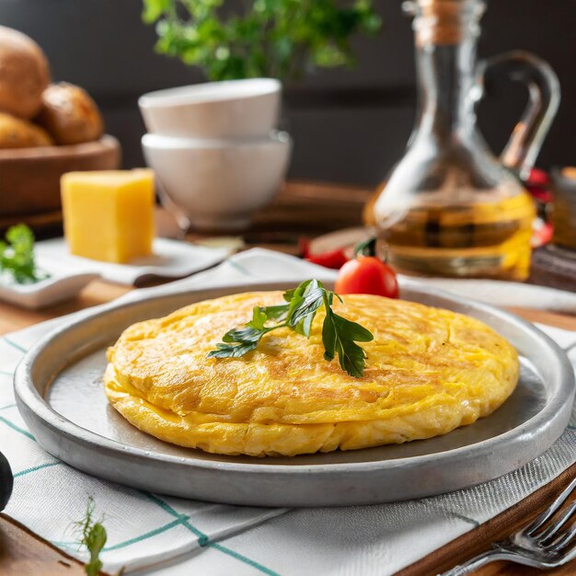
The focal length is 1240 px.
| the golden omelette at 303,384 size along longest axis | 18.8 centimetres |
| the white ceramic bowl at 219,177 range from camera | 92.6 centimetres |
